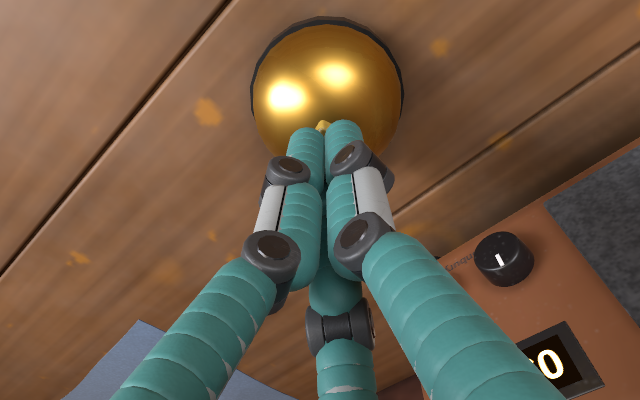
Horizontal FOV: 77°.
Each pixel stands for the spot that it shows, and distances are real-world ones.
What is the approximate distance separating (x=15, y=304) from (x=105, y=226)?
0.128 metres

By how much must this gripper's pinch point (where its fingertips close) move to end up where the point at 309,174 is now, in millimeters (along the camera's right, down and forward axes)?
(-7, 8, -32)

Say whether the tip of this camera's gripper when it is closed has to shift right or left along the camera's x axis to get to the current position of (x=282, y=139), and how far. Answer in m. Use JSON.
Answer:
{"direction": "left", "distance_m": 0.022}

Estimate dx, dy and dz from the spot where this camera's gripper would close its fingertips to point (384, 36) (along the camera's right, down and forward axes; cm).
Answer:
(3.0, -6.8, 4.2)

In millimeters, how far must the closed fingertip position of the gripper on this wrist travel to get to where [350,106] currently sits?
34

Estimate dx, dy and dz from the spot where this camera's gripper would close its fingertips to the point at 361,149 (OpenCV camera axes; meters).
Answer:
(0.010, 0.001, -0.039)

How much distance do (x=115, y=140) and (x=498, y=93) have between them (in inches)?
8.97

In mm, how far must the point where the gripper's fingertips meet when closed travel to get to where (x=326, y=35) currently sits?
62

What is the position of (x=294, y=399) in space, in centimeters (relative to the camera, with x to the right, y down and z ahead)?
(-2.5, 19.9, 40.0)

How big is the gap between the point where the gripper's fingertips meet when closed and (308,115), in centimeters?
3.1

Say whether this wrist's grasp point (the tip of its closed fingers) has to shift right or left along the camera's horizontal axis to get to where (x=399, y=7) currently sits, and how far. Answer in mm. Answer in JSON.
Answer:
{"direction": "right", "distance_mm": 37}

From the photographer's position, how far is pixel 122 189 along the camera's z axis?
26.3cm

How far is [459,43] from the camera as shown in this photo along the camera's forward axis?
21.0cm

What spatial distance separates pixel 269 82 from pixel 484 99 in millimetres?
123

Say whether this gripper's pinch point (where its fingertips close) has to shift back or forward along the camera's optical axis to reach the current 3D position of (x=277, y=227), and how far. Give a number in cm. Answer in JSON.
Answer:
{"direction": "back", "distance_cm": 5.5}

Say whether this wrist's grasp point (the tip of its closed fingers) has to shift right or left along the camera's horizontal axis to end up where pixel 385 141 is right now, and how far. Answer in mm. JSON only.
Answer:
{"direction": "right", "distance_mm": 31}

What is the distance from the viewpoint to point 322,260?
0.121 m

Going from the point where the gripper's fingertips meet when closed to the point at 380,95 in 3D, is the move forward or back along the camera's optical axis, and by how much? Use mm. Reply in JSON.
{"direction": "forward", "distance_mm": 23}

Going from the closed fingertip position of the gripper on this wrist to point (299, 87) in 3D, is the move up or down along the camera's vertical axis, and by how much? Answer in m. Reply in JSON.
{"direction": "up", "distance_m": 0.034}

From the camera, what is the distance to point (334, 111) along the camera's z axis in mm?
184
